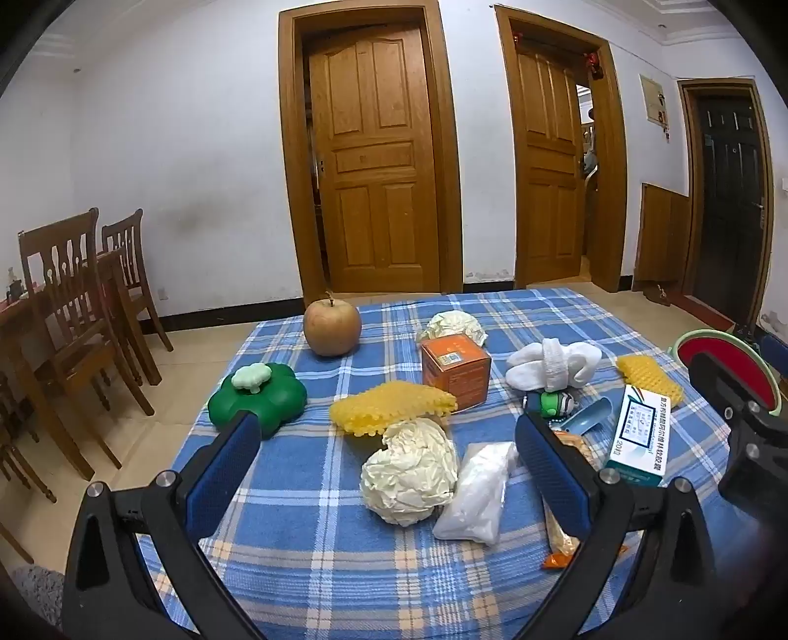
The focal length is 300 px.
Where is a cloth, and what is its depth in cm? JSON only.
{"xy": [548, 365], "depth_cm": 21.9}
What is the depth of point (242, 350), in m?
0.38
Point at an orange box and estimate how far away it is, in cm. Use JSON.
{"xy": [455, 365], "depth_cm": 22.9}
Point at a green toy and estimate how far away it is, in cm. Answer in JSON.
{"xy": [280, 399], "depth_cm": 24.3}
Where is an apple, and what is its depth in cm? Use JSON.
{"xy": [332, 323], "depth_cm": 32.6}
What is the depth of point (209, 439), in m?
0.22
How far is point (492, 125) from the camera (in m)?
1.42
